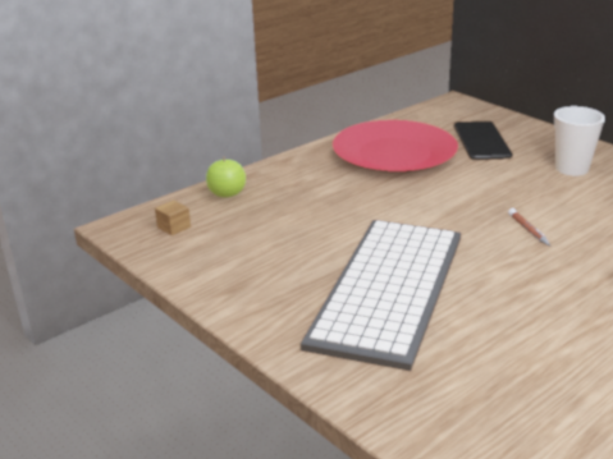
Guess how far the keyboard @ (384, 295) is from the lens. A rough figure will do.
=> 1.0 meters.
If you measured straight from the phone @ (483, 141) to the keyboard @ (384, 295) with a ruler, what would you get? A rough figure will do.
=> 0.5 meters.
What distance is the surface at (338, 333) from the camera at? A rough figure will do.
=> 0.9 meters.
